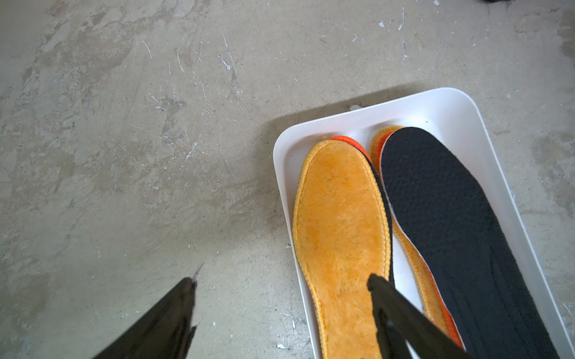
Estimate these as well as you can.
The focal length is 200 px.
Give the straight-line distance between the fuzzy orange insole seen at x=342, y=244 and the tool tip.
8.9 cm
My fingers vs the storage box seen at x=440, y=110: how far apart, left to right?
right 15.8 cm
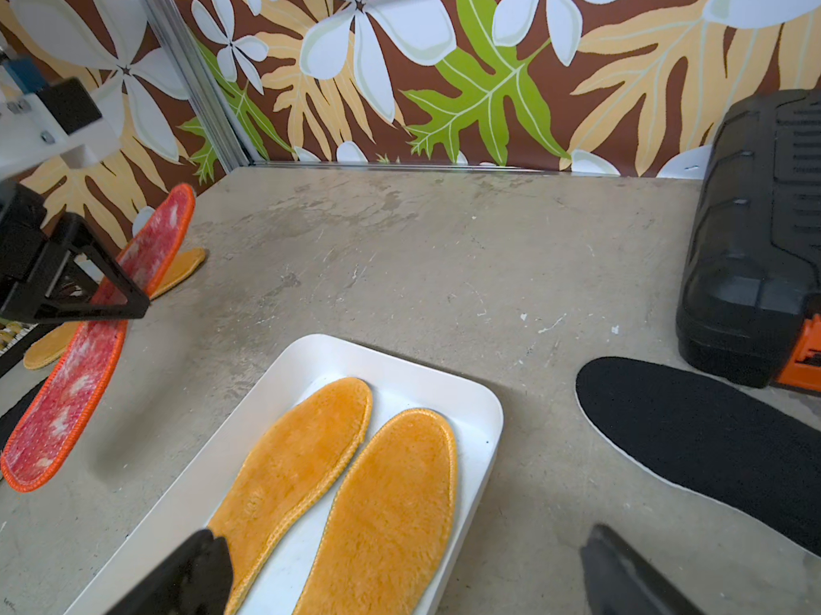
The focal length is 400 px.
Give the straight-line distance between the fleecy yellow insole seen at x=296, y=463 and the tool tip.
21.1 cm
My fingers vs the black insole seen at x=722, y=445: how far apart, left to right?
right 19.3 cm
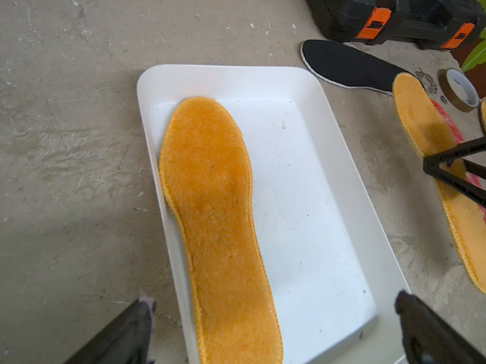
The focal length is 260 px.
Give the straight-line distance between the fuzzy orange-yellow insole seen at x=206, y=168 and the tool tip.
15.9 cm
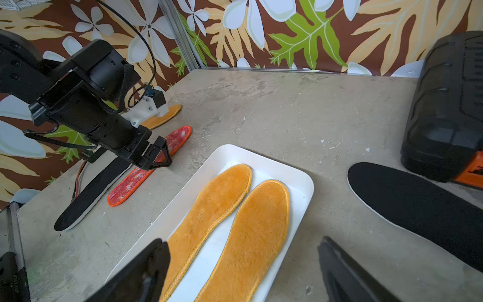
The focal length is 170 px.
Give the straight-line distance between the fleecy yellow insole seen at x=257, y=236 and the tool tip.
15.4 cm
